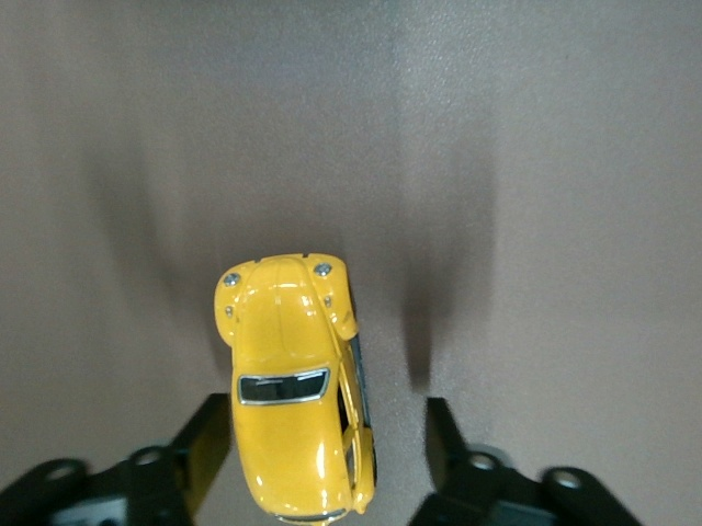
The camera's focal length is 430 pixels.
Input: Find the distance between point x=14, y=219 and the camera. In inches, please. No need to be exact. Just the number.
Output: 6
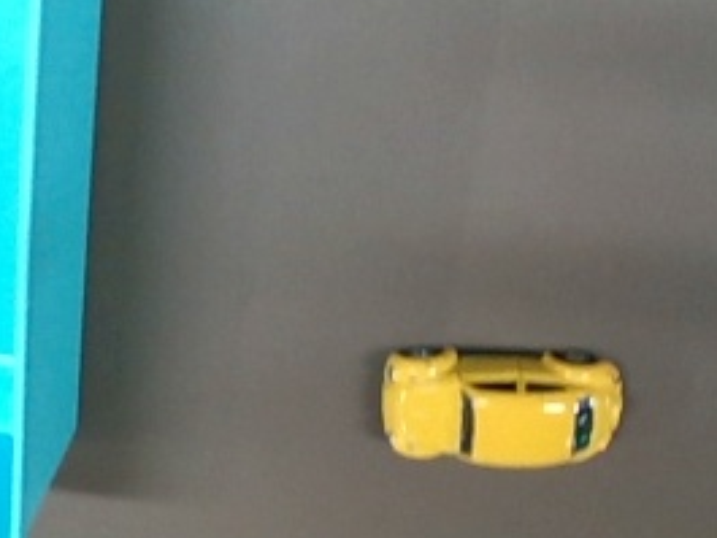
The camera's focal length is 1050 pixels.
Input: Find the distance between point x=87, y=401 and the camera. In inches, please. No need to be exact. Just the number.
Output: 19
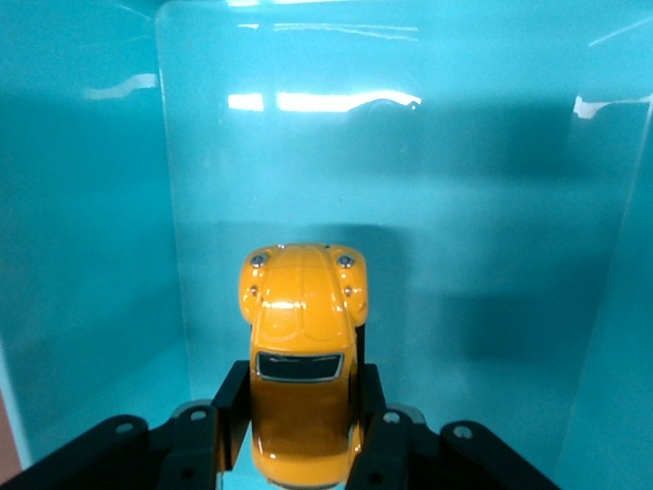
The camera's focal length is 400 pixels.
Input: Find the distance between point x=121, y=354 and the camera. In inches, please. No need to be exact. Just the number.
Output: 7
